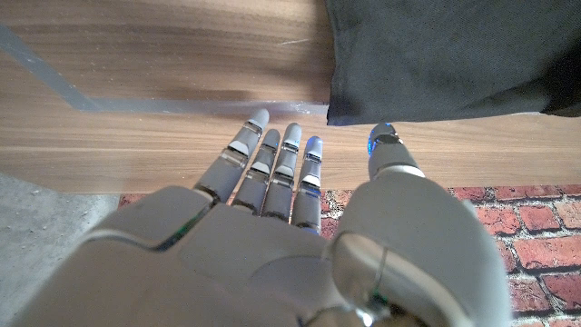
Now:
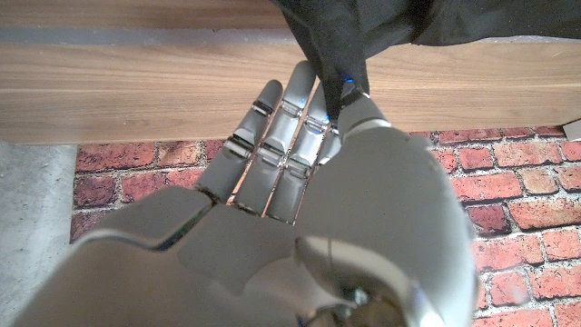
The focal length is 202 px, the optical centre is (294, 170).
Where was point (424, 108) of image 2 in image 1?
[491, 168]
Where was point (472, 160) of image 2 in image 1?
[536, 220]
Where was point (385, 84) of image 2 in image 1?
[465, 147]
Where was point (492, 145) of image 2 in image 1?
[554, 204]
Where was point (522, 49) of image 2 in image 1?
out of view
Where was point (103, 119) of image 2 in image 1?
[163, 173]
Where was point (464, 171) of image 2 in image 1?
[529, 232]
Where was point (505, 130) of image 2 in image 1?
[563, 187]
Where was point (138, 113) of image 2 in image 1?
[201, 169]
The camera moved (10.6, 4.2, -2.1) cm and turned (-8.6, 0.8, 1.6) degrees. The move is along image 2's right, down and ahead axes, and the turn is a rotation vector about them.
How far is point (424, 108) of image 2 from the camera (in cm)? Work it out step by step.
Same point in image 1: (491, 168)
Lens distortion: small
Without the rotation = (491, 168) rotated by (8.6, -0.8, -1.6) degrees = (488, 132)
Parallax in x = 488 - 424 = 64 px
Pixels from centre = 488 - 294 = 194 px
Depth = (focal length · move right - pixels from centre · move ahead) / parallax = (202 · 10.6 - 194 · (-2.1)) / 64 = (2141.2 - (-407.4)) / 64 = 2548.6 / 64 = 39.8 cm
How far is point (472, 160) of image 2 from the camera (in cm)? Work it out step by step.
Same point in image 1: (536, 220)
Lens distortion: small
Without the rotation = (536, 220) rotated by (8.6, -0.8, -1.6) degrees = (525, 182)
Parallax in x = 525 - 472 = 53 px
Pixels from centre = 525 - 294 = 231 px
Depth = (focal length · move right - pixels from centre · move ahead) / parallax = (202 · 10.6 - 231 · (-2.1)) / 53 = (2141.2 - (-485.1)) / 53 = 2626.3 / 53 = 49.6 cm
